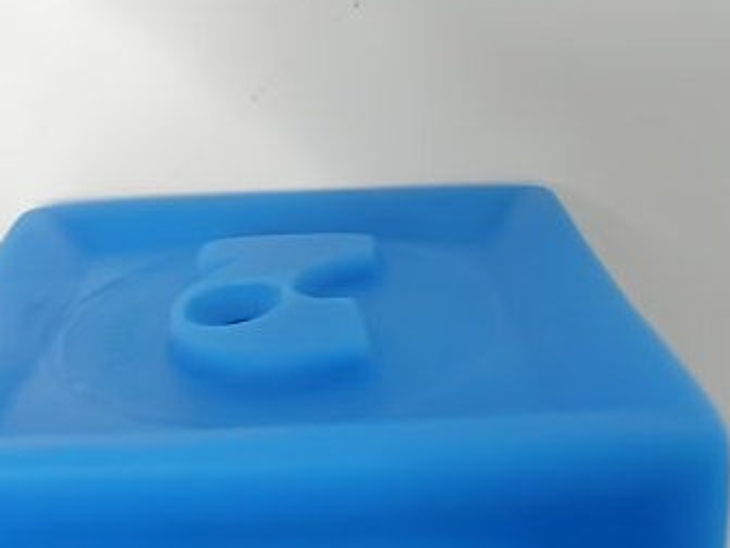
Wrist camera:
Can the camera see the blue cube right now?
yes
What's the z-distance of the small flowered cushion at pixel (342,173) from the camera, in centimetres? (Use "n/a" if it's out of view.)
n/a
